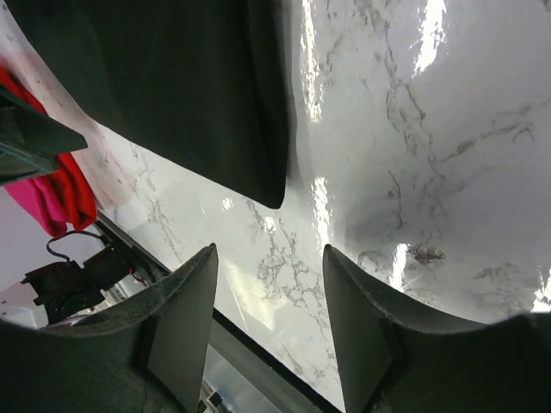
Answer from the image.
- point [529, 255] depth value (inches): 3.8
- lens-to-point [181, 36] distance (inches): 4.9
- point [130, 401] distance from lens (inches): 2.6
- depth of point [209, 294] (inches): 5.1
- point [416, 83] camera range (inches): 3.6
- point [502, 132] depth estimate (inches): 3.3
